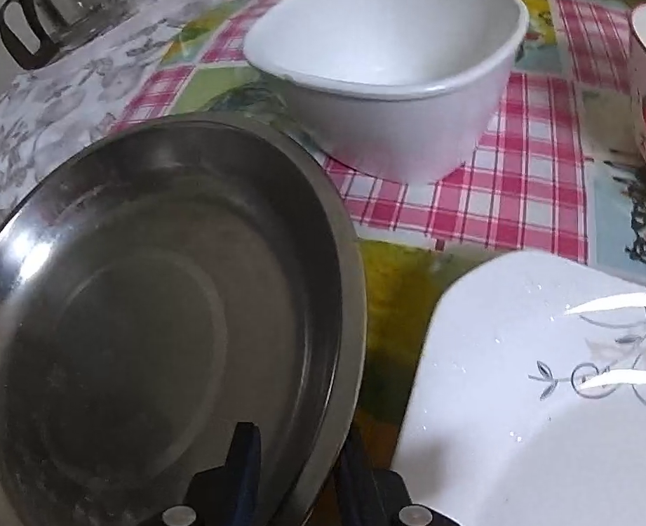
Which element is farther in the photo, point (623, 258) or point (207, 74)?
point (207, 74)

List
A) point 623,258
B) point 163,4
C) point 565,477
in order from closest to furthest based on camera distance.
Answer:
point 565,477, point 623,258, point 163,4

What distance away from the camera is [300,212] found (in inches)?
5.90

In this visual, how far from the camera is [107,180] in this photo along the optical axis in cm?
19.1

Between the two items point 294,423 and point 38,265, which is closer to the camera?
point 294,423

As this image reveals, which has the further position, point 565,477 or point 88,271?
point 88,271

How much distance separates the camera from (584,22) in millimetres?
227

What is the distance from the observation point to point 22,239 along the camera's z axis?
0.189m

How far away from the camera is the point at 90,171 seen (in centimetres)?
18.8

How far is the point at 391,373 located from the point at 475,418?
3.7 centimetres

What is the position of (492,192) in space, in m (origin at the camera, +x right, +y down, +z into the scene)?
(0.073, -0.032, 0.175)

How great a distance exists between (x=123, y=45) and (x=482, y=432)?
44.4cm

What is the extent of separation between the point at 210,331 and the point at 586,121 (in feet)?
0.678

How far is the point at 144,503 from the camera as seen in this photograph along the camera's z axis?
127 mm

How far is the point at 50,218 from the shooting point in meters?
0.192

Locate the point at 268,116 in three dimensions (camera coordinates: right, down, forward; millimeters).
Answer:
(-29, -83, 232)

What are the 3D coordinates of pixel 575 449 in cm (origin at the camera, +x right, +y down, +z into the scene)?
(8.2, 5.5, 11.1)

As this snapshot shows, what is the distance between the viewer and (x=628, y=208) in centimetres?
15.5

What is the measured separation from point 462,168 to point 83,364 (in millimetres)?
191

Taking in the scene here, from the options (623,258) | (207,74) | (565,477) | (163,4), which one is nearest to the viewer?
(565,477)

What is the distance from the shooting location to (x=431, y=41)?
20.6 centimetres

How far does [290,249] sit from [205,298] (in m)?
0.039

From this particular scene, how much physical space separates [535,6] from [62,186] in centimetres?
32.9
